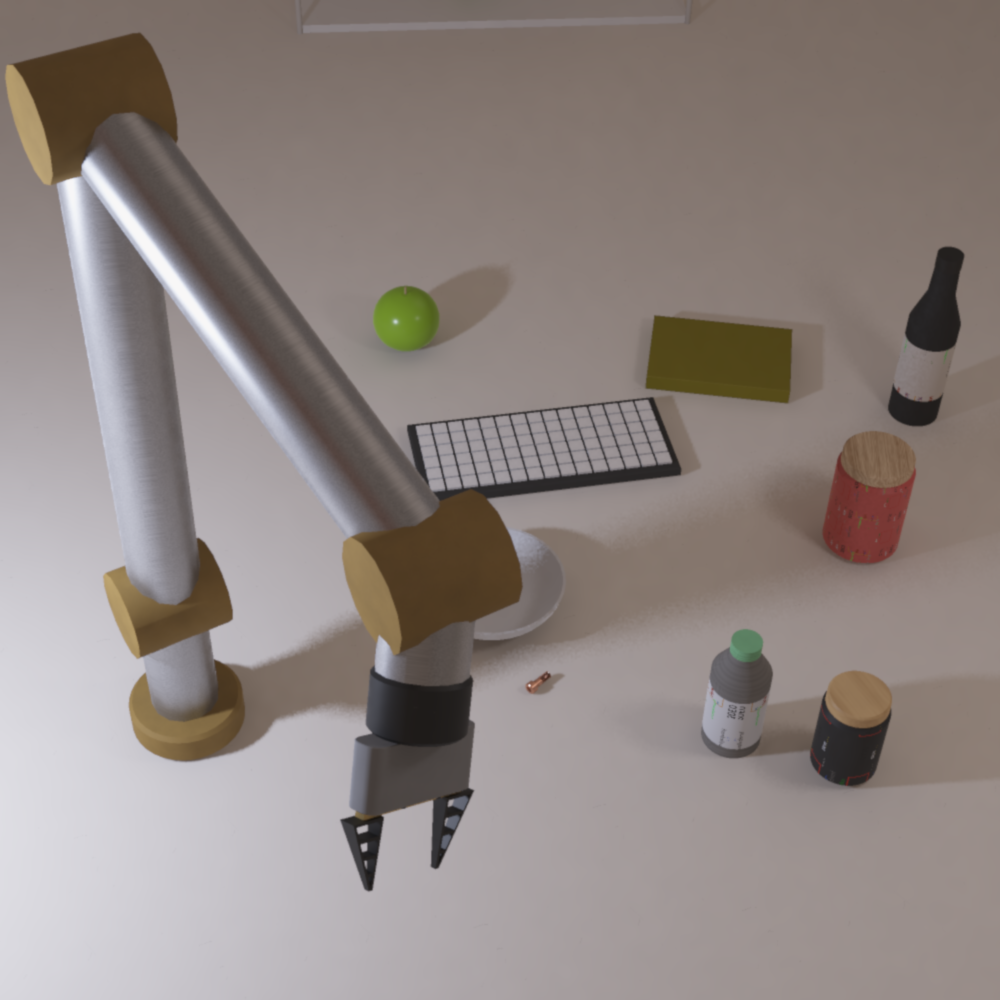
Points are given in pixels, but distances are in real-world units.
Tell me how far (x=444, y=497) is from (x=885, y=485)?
48.7 cm

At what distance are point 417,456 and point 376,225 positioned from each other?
0.489 meters

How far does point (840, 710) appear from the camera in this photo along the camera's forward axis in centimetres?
158.0

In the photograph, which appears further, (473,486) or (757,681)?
(473,486)

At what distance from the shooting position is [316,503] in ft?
6.296

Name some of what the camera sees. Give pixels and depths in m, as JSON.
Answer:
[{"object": "box", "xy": [720, 359], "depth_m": 2.085}, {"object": "jar", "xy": [851, 728], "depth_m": 1.585}]

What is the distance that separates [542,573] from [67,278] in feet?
2.684

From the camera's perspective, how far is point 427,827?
1.603 meters

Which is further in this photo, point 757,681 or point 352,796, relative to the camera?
point 757,681

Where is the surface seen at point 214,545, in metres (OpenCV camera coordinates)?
(-0.316, 0.050, 1.868)

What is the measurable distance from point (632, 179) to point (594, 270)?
22.8cm

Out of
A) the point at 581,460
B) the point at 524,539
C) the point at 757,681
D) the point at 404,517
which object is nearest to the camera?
the point at 404,517

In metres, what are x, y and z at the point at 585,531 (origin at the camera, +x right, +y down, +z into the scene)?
(0.096, 0.035, 1.894)

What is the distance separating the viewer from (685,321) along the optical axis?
213.9 centimetres

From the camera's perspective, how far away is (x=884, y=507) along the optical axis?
179.8 centimetres

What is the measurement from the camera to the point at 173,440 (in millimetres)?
1403

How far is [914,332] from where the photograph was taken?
6.396 ft

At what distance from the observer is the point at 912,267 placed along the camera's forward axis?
2265 millimetres
